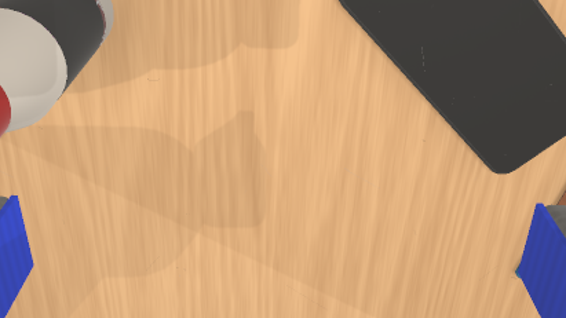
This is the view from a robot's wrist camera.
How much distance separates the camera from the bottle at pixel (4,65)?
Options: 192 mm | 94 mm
192 mm
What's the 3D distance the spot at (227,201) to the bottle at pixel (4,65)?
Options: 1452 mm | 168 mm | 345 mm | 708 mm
168 mm
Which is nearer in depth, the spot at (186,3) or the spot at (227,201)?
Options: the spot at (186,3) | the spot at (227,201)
the spot at (186,3)
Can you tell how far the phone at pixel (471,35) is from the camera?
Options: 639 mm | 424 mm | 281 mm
281 mm
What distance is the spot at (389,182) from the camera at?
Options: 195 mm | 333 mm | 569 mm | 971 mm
333 mm
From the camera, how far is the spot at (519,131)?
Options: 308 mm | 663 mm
308 mm
